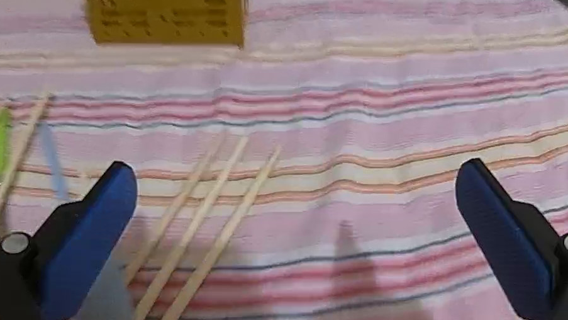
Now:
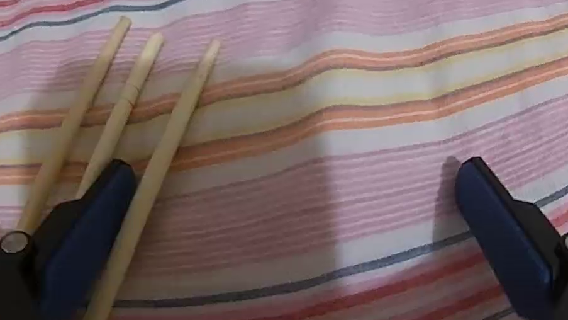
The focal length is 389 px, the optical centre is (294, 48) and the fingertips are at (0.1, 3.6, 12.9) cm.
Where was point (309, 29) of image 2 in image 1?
[332, 144]
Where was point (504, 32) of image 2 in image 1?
[446, 150]
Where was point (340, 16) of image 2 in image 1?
[350, 137]
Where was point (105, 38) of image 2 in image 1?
[213, 137]
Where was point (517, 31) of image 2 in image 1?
[455, 149]
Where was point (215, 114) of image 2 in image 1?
[278, 181]
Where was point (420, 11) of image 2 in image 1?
[396, 139]
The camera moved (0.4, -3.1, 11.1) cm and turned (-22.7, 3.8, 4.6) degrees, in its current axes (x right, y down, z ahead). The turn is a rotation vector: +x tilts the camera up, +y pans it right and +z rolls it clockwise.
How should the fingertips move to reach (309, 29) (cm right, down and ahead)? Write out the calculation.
Match in image 1: (332, 144)
Lens distortion: too large to triangulate
Estimated depth ≈ 13.7 cm
Right of the camera = (x − centre x) × depth / focal length = (309 − 294) × 13.7 / 389 = 0.5 cm
Down from the camera = (y − centre y) × depth / focal length = (29 − 48) × 13.7 / 389 = -0.7 cm
Offset = (right, down, depth) − fingertips = (0.5, -0.7, 13.7) − (0.1, 3.6, 12.9) = (0.4, -4.3, 0.8) cm
Between the fingers? no
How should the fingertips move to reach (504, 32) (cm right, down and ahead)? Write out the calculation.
Match in image 1: (446, 150)
Lens distortion: large, but it has little effect on this depth
With the camera's turn undone = (446, 150) rotated by (22.7, -3.8, -4.6) degrees = (416, -18)
Shift in x = 416 − 504 = -88 px
Pixels from centre = 416 − 294 = 122 px
Depth = (focal length × move right − pixels from centre × move ahead) / shift = (389 × 0.4 − 122 × 11.1) / (-88) = (155.6 − 1354.2) / (-88) = -1198.6 / (-88) = 13.6 cm
Right of the camera ≈ 8.3 cm
Down from the camera ≈ -0.6 cm
Offset = (right, down, depth) − fingertips = (8.3, -0.6, 13.6) − (0.1, 3.6, 12.9) = (8.2, -4.2, 0.7) cm
Between the fingers? no
